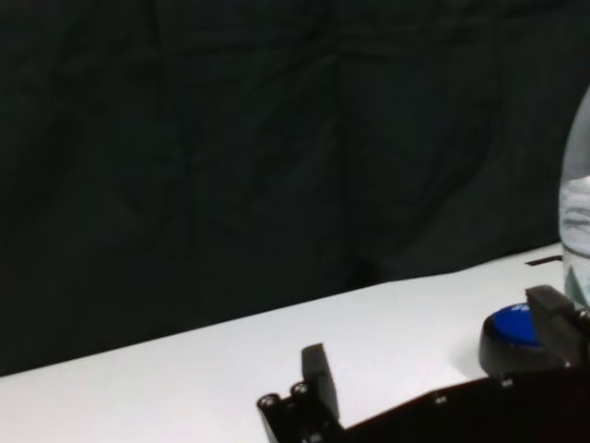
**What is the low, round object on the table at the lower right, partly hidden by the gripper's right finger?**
A blue push button with a black base

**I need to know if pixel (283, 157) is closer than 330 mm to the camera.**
no

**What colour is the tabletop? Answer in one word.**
White

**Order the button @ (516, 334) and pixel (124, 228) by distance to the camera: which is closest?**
the button @ (516, 334)

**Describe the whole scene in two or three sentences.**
A white table stands in front of a dark, slightly wrinkled curtain. A black gripper reaches in from the bottom, with a blue button on a black base near its right finger. At the right edge, a clear bottle-like container is partly cut off by the frame.

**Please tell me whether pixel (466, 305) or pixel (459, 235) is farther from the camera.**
pixel (459, 235)

